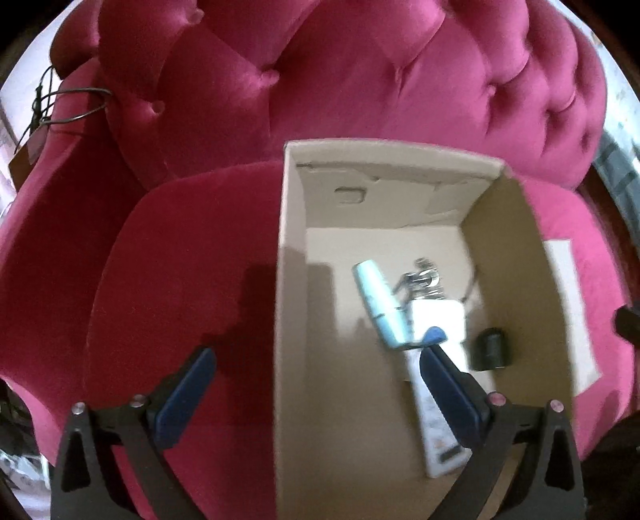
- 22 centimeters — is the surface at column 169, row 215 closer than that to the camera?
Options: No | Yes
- No
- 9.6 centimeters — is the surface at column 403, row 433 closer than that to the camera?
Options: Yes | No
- No
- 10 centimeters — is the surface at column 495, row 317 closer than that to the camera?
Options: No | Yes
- No
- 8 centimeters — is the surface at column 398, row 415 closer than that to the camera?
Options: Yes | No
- No
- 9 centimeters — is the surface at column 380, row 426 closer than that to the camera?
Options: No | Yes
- No
